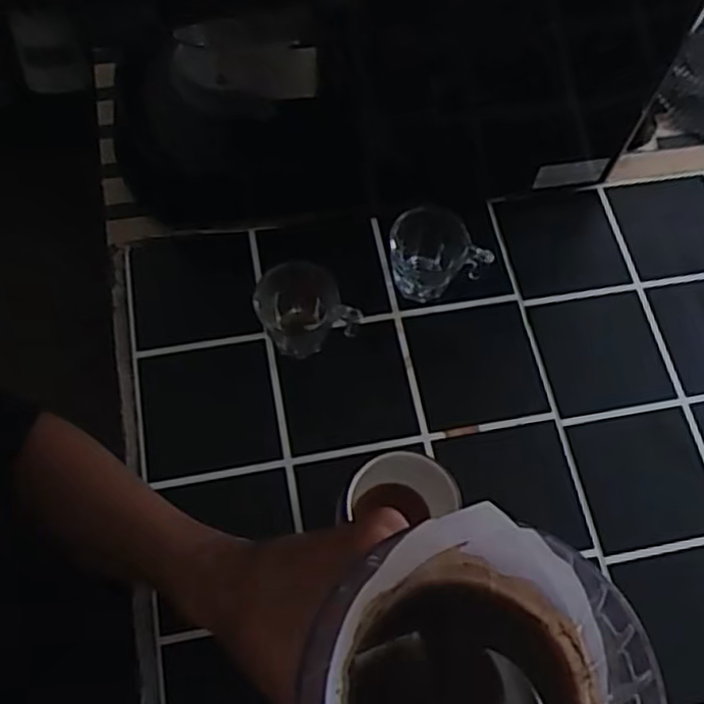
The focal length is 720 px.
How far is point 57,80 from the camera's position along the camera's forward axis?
1.423m

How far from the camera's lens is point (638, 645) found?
24.1 cm

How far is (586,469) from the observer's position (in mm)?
519

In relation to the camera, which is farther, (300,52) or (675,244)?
(675,244)

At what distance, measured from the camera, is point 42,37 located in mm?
1319

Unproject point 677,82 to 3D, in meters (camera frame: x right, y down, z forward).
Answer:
(0.296, -0.246, 0.650)

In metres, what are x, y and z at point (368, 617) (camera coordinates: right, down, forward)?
(0.006, 0.094, 0.254)

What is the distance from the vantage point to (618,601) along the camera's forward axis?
0.242 meters

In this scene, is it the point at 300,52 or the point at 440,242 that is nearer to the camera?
the point at 300,52

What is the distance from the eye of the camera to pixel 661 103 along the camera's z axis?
64.5cm

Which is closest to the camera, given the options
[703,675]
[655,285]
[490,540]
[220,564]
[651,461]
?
[490,540]

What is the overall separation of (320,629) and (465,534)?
58 millimetres

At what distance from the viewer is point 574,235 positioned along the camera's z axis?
1.930 ft

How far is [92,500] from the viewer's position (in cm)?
42.2

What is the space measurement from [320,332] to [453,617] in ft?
0.928

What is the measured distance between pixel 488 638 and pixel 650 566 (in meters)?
0.274

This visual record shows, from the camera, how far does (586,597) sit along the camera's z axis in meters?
0.246

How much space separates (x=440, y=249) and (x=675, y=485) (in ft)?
0.805

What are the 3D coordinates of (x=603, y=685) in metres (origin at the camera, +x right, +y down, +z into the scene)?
(0.087, 0.115, 0.248)

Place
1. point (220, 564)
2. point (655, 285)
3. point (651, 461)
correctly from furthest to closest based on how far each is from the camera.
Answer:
1. point (655, 285)
2. point (651, 461)
3. point (220, 564)

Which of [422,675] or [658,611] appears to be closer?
[422,675]

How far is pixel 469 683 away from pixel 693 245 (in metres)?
0.455

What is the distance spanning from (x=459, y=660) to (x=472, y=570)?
0.035m
